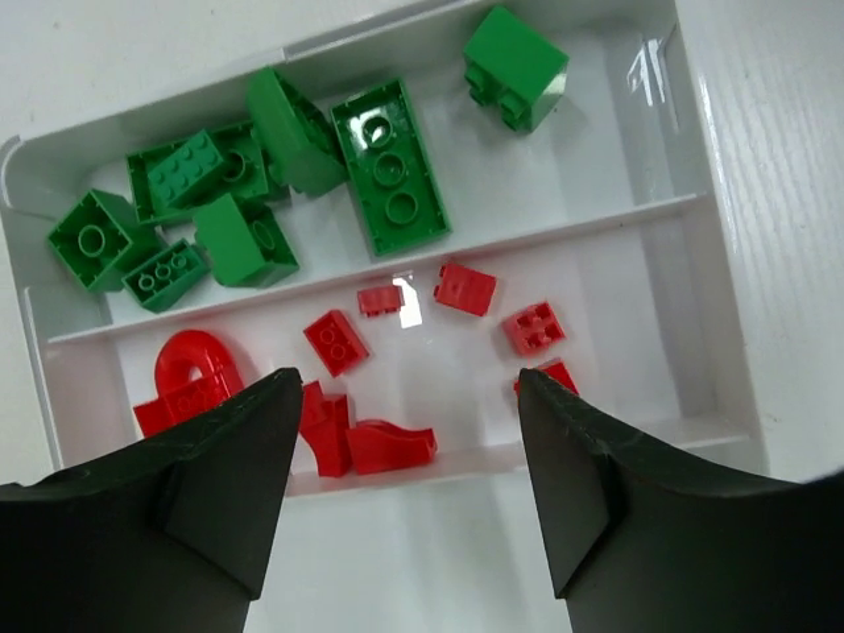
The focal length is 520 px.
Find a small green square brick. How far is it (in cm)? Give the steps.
Pixel: (160, 282)
Edge pixels: (136, 299), (200, 254)
Apparent size = sqrt((200 - 136)^2 + (299 - 254)^2) = 78 px
Actual size ≈ 3.3 cm
Depth = focal length * actual size / apparent size = 520 * 3.3 / 78 = 22.0 cm
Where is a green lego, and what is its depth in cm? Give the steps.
Pixel: (514, 66)
Edge pixels: (487, 105), (540, 34)
Apparent size = sqrt((540 - 487)^2 + (105 - 34)^2) = 89 px
Actual size ≈ 3.1 cm
Depth = focal length * actual size / apparent size = 520 * 3.1 / 89 = 18.1 cm
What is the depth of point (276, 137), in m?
0.178
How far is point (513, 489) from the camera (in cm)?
21.2
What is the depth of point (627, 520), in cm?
6.9
